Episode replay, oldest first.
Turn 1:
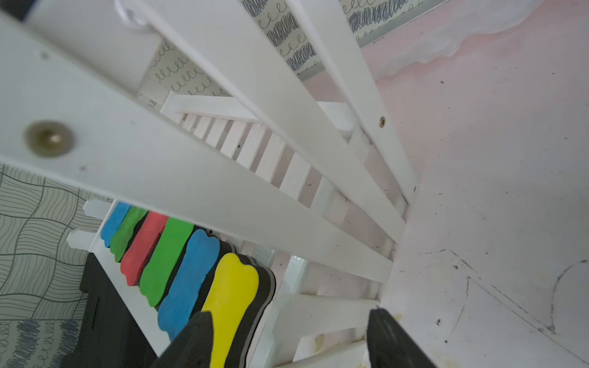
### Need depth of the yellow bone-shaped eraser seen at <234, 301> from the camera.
16.1 centimeters

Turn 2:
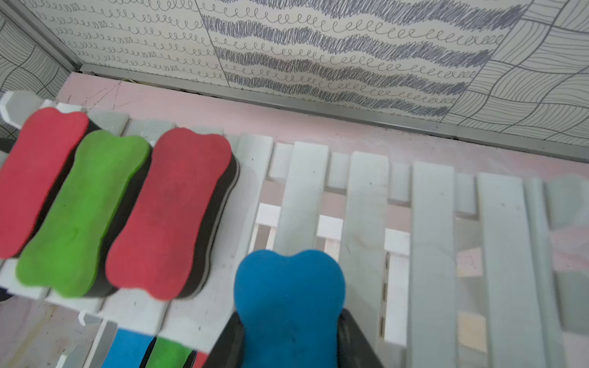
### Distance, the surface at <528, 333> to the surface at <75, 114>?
22.5 centimeters

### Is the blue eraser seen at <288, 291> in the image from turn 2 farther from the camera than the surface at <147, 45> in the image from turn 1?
yes

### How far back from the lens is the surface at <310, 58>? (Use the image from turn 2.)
41.1 centimeters

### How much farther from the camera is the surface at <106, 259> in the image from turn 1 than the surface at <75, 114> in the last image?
14.2 centimeters

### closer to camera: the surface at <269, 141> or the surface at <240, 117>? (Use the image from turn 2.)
the surface at <269, 141>

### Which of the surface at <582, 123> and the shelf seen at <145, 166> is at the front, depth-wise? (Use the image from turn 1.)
the shelf seen at <145, 166>

